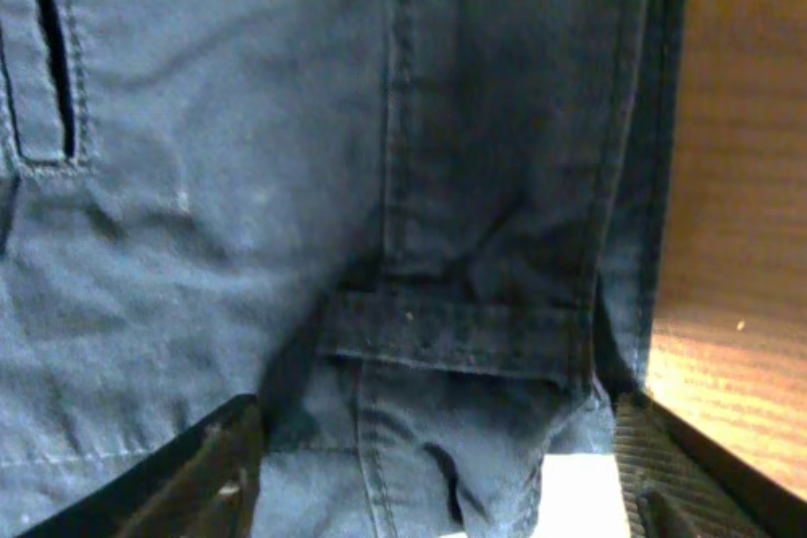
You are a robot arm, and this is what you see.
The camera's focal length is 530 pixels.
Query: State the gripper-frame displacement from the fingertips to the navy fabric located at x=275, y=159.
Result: To get to the navy fabric located at x=275, y=159: 3.0 cm left, 4.5 cm up and 2.3 cm forward.
